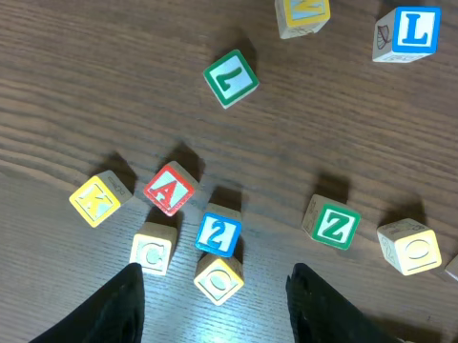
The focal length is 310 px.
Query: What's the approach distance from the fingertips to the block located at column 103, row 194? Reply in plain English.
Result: 5.2 in from the fingertips.
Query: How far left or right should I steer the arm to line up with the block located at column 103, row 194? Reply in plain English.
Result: Probably 3.2 in left.
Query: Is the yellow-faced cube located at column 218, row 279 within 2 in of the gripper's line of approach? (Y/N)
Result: N.
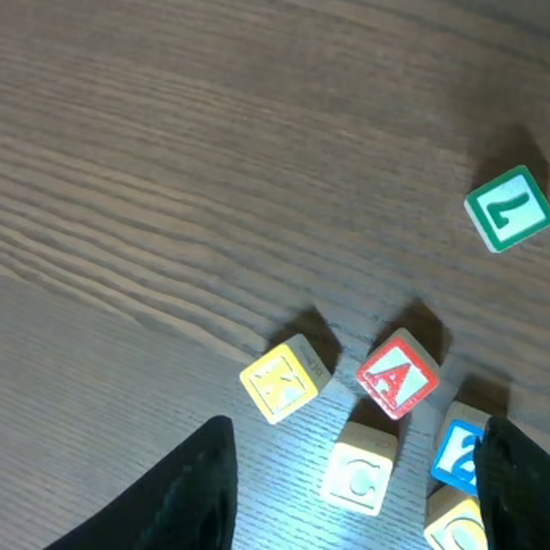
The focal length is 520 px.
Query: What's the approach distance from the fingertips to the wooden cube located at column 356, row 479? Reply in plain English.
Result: 4.1 in from the fingertips.
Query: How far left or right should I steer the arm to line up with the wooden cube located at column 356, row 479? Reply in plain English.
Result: Probably 0.1 in right.
